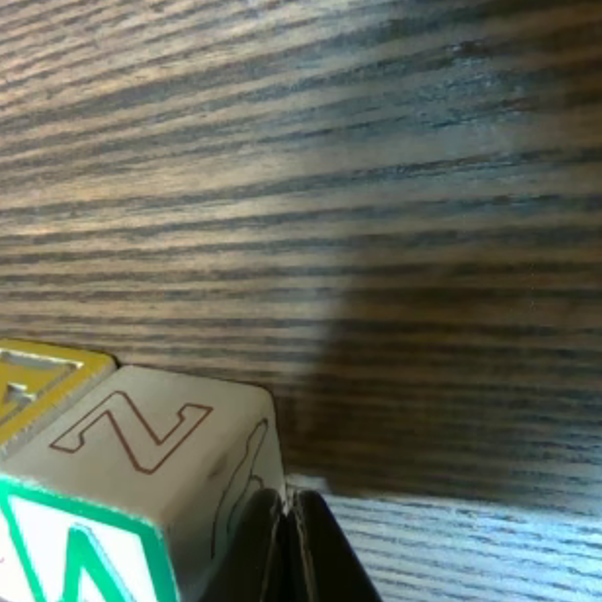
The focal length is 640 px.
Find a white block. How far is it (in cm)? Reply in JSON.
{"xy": [126, 487], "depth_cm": 8.1}
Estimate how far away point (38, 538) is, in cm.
8.8
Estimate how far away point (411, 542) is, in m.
0.100
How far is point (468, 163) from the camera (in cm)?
7.2
